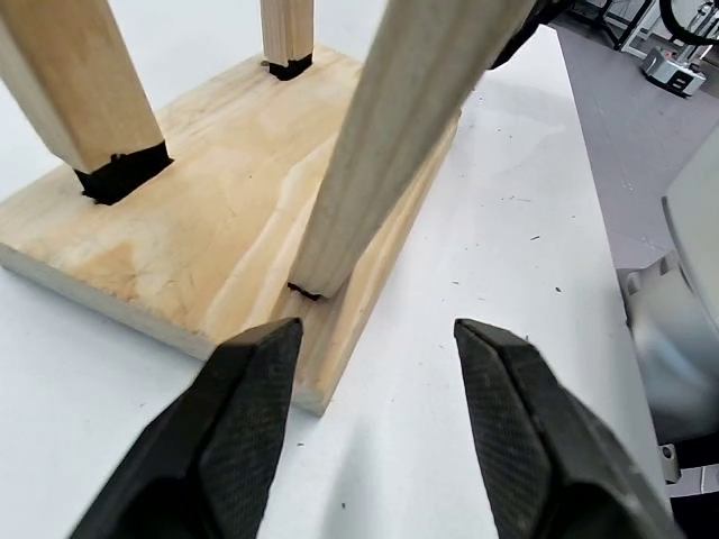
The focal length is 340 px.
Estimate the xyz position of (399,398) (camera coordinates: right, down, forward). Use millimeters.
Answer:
(12, 44, 146)

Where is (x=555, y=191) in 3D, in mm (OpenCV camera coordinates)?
(147, -83, 271)

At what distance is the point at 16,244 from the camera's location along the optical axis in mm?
117

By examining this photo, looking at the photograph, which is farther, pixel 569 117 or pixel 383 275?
pixel 569 117

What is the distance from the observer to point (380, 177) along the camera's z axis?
2.92 inches

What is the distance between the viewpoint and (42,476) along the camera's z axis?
0.10 metres

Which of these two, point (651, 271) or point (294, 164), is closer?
point (294, 164)

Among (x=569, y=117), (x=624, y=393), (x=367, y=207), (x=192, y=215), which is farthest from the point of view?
(x=569, y=117)

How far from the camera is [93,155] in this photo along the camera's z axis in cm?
12.9

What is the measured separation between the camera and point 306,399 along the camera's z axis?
0.402ft

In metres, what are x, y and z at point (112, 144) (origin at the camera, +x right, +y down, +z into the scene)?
(-0.101, -0.059, 0.133)

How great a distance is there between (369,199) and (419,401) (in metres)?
0.10

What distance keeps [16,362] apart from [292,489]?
0.11 meters

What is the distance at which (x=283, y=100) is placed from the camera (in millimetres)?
201

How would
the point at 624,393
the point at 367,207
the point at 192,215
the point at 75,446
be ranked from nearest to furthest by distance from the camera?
the point at 367,207, the point at 75,446, the point at 192,215, the point at 624,393

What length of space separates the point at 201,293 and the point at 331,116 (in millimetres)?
140

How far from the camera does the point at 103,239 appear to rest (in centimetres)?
12.3

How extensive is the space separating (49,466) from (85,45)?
0.445ft

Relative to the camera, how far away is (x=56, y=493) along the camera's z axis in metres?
0.10

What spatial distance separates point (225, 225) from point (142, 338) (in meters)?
0.05

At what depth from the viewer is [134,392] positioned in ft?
0.40

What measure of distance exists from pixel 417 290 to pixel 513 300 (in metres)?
0.06

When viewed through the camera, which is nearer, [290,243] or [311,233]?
[311,233]
